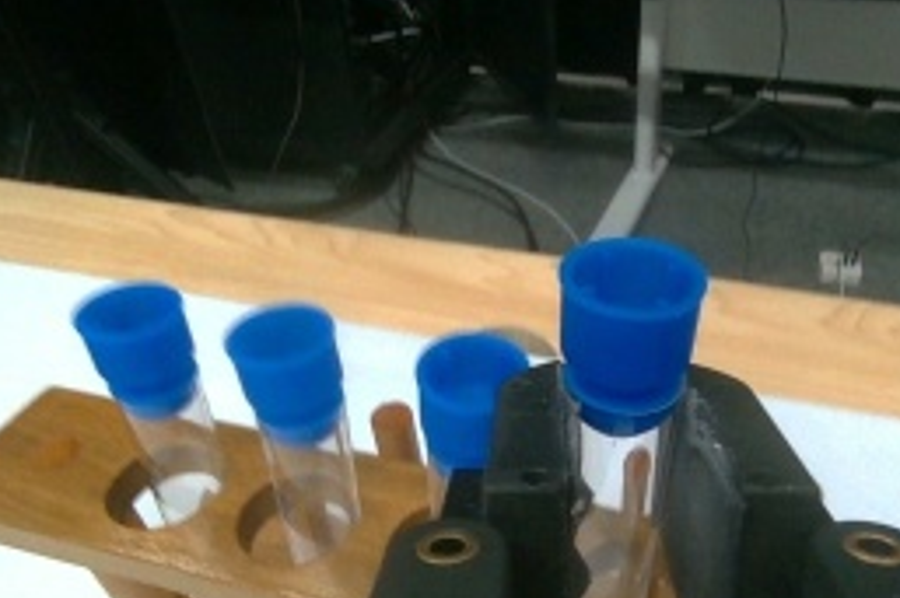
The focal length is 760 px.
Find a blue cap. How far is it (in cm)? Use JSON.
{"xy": [632, 278], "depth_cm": 7.6}
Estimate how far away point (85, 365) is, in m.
0.31
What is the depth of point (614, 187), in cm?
166.2
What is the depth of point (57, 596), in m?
0.23
